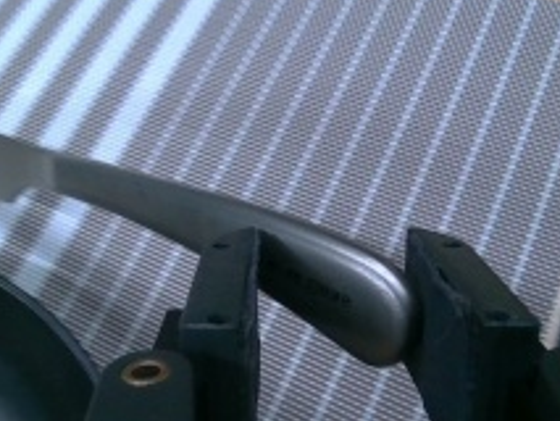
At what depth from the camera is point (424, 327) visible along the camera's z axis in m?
0.089

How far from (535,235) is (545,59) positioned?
67 millimetres

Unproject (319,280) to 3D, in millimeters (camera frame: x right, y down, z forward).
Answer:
(7, 12, 98)

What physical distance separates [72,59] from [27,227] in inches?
2.84

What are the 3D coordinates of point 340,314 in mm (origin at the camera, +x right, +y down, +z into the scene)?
(10, 18, 96)

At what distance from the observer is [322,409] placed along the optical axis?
16.6 centimetres

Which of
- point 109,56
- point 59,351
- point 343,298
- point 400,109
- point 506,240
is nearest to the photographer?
point 343,298

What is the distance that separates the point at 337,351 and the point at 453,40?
0.121 m

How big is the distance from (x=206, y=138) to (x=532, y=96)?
0.115 meters

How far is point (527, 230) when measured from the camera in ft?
0.590

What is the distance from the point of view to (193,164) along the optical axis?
0.204m

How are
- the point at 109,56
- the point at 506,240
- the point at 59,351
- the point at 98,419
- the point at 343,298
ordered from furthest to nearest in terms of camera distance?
the point at 109,56 > the point at 506,240 > the point at 59,351 > the point at 343,298 > the point at 98,419

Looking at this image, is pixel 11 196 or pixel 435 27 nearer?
pixel 11 196

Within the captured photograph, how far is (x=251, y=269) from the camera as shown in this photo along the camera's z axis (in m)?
0.090

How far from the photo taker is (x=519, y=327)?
0.070m

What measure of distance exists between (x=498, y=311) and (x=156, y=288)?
0.134 metres

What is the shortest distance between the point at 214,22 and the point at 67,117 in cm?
6.8

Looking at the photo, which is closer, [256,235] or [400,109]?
[256,235]

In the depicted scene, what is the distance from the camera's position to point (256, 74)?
0.709 ft

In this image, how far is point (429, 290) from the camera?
8.7 centimetres

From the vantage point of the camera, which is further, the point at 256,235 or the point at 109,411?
the point at 256,235

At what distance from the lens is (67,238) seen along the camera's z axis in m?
0.198

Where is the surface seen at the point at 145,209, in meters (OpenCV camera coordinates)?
(-0.033, 0.000, 0.143)
